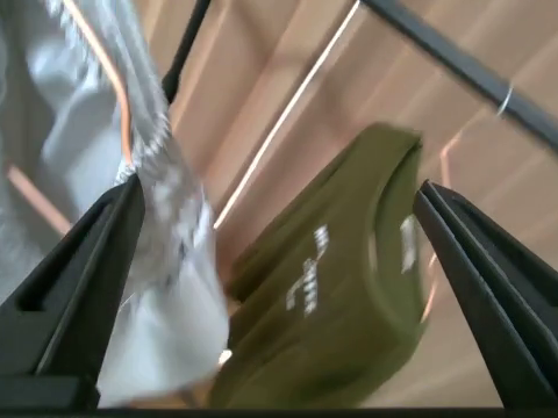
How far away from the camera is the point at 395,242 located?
39.7 centimetres

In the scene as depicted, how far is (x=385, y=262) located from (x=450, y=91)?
34.7 cm

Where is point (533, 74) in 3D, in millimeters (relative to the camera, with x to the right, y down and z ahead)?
(347, -184, 534)

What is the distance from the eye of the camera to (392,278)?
37.3 centimetres

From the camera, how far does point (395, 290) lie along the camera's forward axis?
365mm

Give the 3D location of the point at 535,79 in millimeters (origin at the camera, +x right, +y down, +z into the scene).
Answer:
(351, -178, 536)

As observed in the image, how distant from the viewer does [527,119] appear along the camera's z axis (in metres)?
0.348

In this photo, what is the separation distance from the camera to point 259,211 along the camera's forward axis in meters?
0.943

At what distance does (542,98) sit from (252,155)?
546mm

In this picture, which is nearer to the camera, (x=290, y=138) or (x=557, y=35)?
(x=557, y=35)

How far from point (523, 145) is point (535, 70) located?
0.357ft

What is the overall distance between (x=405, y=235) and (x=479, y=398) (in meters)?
0.681

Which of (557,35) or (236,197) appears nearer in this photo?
(557,35)

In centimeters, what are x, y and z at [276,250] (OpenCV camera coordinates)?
(-0.7, 7.4, 67.6)

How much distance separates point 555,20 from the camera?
19.56 inches

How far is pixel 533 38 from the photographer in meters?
0.515

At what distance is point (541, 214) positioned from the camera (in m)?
0.617

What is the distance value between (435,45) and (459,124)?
0.274 metres

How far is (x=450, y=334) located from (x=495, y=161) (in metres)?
0.384

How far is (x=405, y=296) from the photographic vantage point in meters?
0.367
